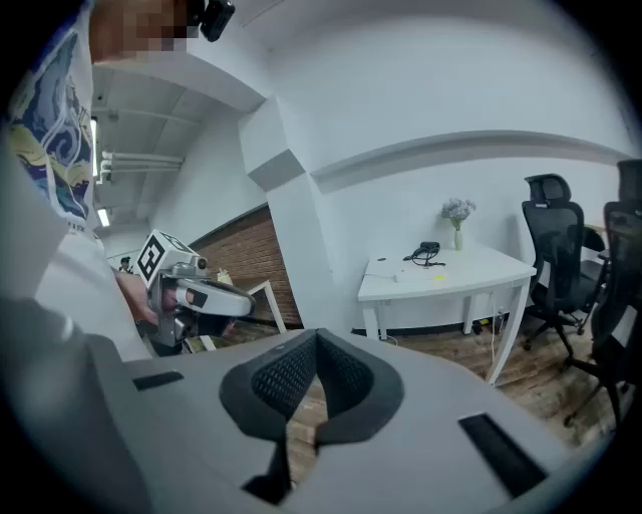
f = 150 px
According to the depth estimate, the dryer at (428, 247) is 0.908 m from the camera.
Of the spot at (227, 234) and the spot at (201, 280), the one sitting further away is the spot at (227, 234).
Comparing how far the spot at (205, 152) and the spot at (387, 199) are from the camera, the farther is the spot at (205, 152).
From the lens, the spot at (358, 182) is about 1.106 m away.
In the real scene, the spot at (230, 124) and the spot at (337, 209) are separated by 1.697 m, point to point.
